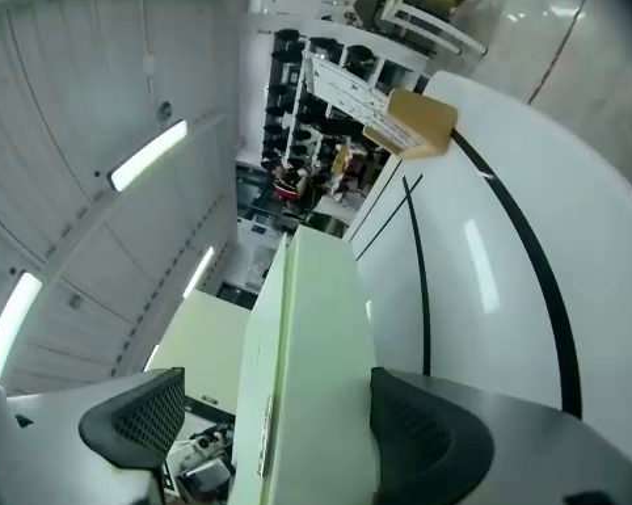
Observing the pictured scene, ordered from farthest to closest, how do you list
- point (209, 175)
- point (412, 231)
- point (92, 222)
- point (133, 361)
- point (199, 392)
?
point (209, 175), point (133, 361), point (92, 222), point (199, 392), point (412, 231)

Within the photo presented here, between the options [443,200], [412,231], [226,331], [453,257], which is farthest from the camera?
[226,331]

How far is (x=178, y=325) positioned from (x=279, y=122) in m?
3.036

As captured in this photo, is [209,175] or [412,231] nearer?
[412,231]

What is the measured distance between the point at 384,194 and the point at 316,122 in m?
2.376

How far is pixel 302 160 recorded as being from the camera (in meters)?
2.907

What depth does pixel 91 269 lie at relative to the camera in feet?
4.152

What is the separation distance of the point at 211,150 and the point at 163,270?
236.8 cm

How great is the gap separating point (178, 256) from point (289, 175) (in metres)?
2.435

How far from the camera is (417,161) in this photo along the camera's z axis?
0.208 metres

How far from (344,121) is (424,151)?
254.9 cm

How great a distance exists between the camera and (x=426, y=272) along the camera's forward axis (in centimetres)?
14.3

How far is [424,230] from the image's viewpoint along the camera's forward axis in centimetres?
16.4

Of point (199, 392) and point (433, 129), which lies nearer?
point (433, 129)

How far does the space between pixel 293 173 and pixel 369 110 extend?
3.011 metres

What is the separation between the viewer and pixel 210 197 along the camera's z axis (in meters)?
3.703

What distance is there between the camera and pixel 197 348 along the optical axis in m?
0.360

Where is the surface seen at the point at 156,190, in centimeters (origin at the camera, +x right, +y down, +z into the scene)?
(-207.8, -89.4, 209.6)

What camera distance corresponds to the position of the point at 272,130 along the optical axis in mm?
2575

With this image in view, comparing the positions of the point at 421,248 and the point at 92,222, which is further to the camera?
the point at 92,222

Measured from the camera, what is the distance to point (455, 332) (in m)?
0.097

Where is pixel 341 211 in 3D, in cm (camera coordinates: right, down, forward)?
(35.2, -55.1, 272.7)

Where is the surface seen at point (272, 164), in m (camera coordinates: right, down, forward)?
(-0.651, -1.401, 2.980)
